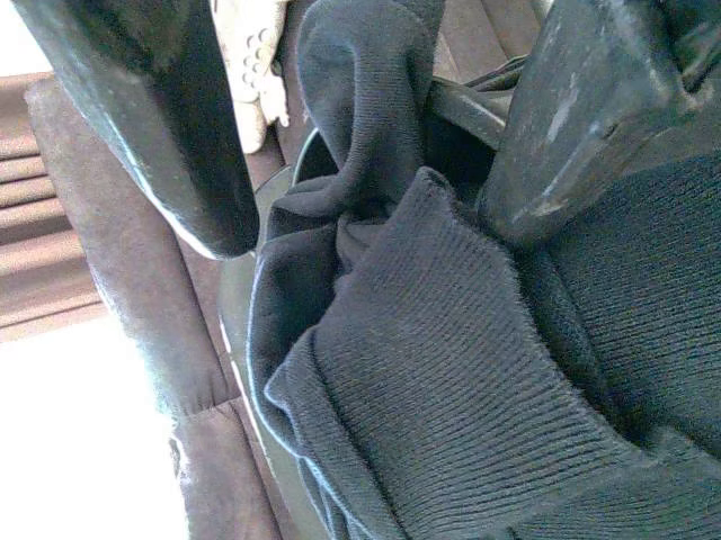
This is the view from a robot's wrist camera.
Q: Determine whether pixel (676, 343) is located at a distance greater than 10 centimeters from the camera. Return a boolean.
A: false
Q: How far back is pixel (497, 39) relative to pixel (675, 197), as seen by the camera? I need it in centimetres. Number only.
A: 56.2
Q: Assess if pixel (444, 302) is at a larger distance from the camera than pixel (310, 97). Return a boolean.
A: false
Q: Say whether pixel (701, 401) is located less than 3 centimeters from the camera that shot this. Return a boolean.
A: false
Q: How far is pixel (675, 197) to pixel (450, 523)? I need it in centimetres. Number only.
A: 7.2
